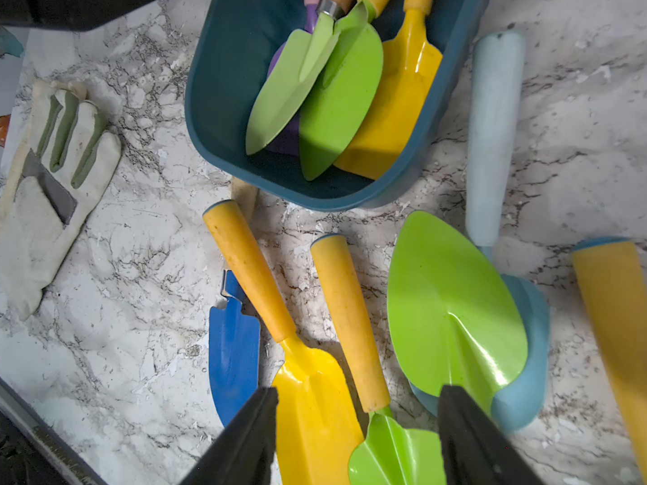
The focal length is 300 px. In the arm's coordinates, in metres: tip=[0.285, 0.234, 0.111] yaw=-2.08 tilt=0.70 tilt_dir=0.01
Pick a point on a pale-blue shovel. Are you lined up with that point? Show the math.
Pale-blue shovel: at (494, 134)
Going straight down, the gripper lands at: (410, 348)
Error right in the picture ≈ 0.048 m
Error up in the picture ≈ 0.106 m
Picture right, in the arm's axes = (cos(yaw), sin(yaw)) = (cos(-2.08), sin(-2.08)) = (-0.487, -0.873)
Picture up, in the arm's axes = (-sin(yaw), cos(yaw)) = (0.873, -0.487)
Move = error right × picture right + error up × picture up = 0.048 × (-0.487, -0.873) + 0.106 × (0.873, -0.487) = (0.069, -0.094) m
Goal = tip + move = (0.285, 0.234) + (0.069, -0.094) = (0.354, 0.140) m
Length of the move = √(0.069² + (-0.094)²) = 0.117 m
Lined up (within 0.02 m)? 0.117 ≥ 0.02, so no
